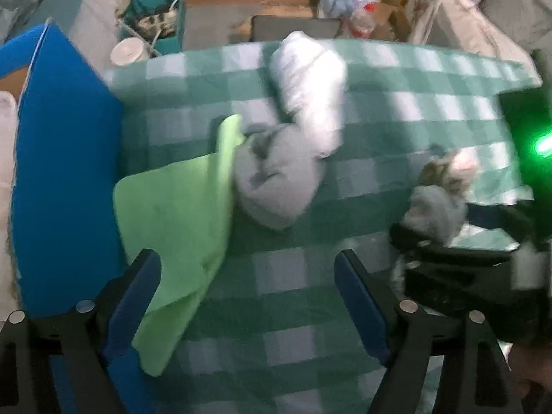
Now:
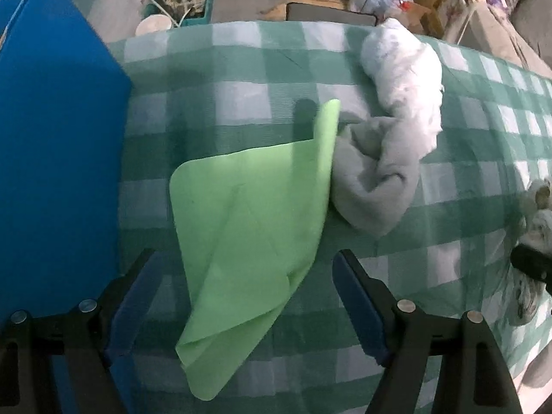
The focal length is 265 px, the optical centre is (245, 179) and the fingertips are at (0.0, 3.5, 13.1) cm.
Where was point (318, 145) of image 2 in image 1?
[218, 156]
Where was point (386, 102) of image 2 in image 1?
[286, 110]
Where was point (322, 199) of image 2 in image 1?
[223, 200]
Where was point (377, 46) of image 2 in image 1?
[280, 60]
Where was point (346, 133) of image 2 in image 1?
[249, 142]
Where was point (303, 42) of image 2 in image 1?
[222, 66]
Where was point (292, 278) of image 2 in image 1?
[207, 268]
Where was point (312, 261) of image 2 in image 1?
[224, 253]
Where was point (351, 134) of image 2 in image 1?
[253, 143]
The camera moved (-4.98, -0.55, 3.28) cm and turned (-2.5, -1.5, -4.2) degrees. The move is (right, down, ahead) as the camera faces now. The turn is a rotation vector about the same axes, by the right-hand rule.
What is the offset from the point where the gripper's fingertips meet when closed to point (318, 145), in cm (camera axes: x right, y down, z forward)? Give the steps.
In image 1: (218, 156)
Lens distortion: small
With the camera's turn undone = (218, 156) rotated by (2.5, 1.5, 4.2) degrees = (227, 143)
Shift in x = 227 − 318 = -91 px
Pixels from centre = 227 − 245 = -18 px
Depth = (focal length × move right − pixels from centre × move ahead) ÷ shift = (265 × (-4.98) − (-18) × 3.28) ÷ (-91) = (-1319.7 − (-59.04)) ÷ (-91) = -1260.66 ÷ (-91) = 13.9 cm
Right of the camera ≈ 3.9 cm
Down from the camera ≈ -1.9 cm
From the fingertips = (right, down, depth) − fingertips = (3.9, -1.9, 13.9) − (0.0, 3.5, 13.1) = (3.9, -5.4, 0.8) cm
Is that point where the fingertips would close? no
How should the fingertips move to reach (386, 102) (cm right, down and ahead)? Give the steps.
In image 1: (286, 110)
Lens distortion: too large to triangulate
Estimated depth ≈ 14.3 cm
Right of the camera ≈ 8.8 cm
Down from the camera ≈ -4.8 cm
From the fingertips = (right, down, depth) − fingertips = (8.8, -4.8, 14.3) − (0.0, 3.5, 13.1) = (8.8, -8.3, 1.2) cm
Is that point where the fingertips would close? no
